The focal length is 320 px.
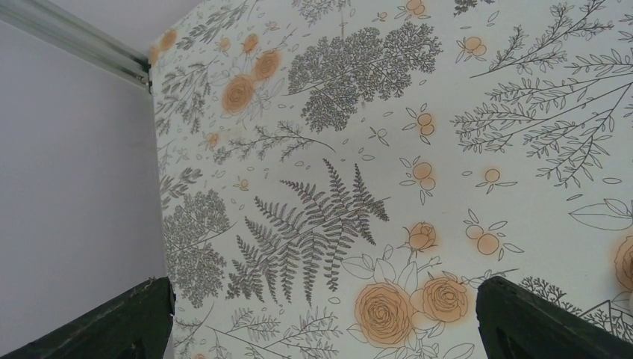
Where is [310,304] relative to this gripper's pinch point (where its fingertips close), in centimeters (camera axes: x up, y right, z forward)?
(-5.9, -0.7, 14.4)

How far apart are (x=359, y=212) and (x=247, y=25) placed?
23.5 centimetres

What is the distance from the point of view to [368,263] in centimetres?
22.5

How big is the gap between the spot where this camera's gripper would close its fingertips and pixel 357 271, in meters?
0.14

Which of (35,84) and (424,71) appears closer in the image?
(424,71)

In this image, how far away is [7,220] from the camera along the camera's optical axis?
10.68 inches

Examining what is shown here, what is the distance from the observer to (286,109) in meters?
0.29

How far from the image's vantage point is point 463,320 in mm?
191

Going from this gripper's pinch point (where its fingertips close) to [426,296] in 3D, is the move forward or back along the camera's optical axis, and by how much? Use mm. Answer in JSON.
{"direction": "forward", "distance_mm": 108}

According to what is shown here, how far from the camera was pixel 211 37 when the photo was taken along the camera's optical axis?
1.183 feet

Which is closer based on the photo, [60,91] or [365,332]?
[365,332]

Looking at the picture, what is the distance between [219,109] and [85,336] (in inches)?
11.45

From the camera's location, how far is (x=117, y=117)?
1.318 ft

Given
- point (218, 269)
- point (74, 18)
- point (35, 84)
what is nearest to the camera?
point (218, 269)

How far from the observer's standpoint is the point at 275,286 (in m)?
0.26

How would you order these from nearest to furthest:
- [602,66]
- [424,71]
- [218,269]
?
[602,66], [424,71], [218,269]

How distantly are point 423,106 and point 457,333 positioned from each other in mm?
149

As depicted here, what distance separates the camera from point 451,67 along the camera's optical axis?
0.741ft

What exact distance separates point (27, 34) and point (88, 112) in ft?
0.31

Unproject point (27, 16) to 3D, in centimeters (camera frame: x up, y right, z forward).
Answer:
(17.2, -30.9, 34.1)

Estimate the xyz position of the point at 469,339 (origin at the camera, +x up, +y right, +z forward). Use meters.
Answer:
(-0.094, 0.089, 0.187)

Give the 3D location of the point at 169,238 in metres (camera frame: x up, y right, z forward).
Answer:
(-0.060, -0.149, 0.324)

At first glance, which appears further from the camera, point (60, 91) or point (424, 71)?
point (60, 91)

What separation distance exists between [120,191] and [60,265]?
0.330ft

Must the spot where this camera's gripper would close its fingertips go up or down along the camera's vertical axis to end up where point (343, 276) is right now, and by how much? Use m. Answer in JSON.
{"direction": "down", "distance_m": 0.035}

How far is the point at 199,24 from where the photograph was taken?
14.81 inches

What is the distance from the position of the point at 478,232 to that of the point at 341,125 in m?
0.12
